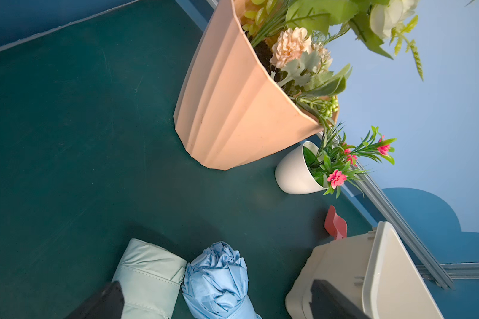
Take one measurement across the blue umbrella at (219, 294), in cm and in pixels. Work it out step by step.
Actual size ~ 7.1 cm
Opposite edges: (187, 305), (247, 286)
Apparent size = sqrt((247 - 187)**2 + (305 - 286)**2) = 63 px
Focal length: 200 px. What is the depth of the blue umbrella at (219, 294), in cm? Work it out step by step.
Distance from the camera = focal length * actual size / apparent size = 200 * 7.1 / 63 = 22.5 cm
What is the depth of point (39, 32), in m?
0.284
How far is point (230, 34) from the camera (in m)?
0.183
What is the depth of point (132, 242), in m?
0.212
